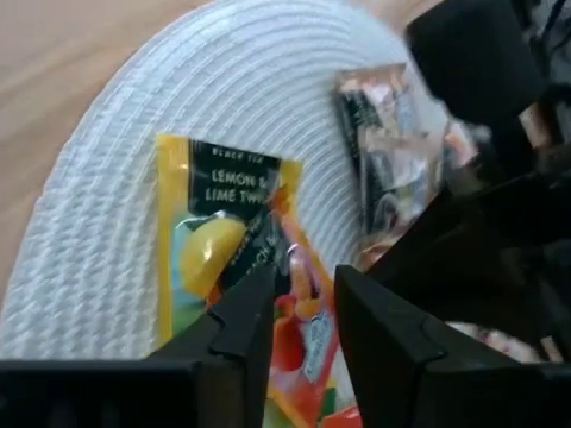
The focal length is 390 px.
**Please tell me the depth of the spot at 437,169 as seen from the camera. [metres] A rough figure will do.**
It's about 0.27 m away.

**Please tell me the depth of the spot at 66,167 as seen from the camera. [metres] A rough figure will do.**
It's about 0.11 m away.

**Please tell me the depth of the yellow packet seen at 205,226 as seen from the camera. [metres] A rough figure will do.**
It's about 0.13 m away.

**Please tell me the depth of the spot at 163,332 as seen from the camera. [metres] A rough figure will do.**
It's about 0.12 m away.

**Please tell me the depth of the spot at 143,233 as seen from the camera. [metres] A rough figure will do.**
It's about 0.12 m away.

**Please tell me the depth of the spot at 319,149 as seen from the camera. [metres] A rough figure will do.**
It's about 0.19 m away.

